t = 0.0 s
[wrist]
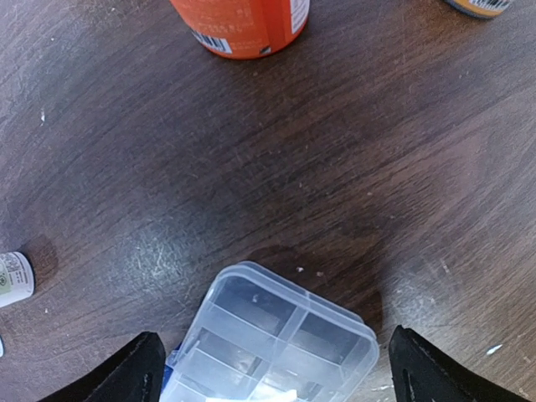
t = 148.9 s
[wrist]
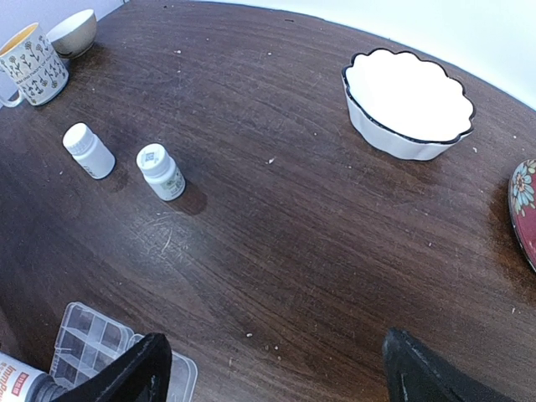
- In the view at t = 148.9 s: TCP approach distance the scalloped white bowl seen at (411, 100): 0.231 m
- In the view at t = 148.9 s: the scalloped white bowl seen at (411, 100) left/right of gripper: right
